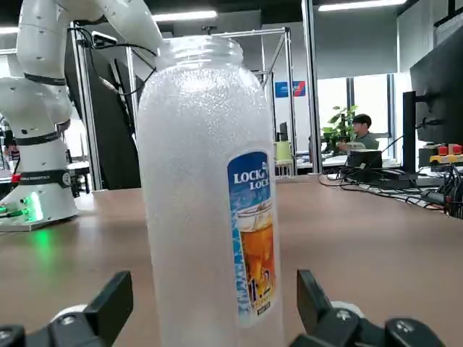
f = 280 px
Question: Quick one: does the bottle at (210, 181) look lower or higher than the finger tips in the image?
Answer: higher

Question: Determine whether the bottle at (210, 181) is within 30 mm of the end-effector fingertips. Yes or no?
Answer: no

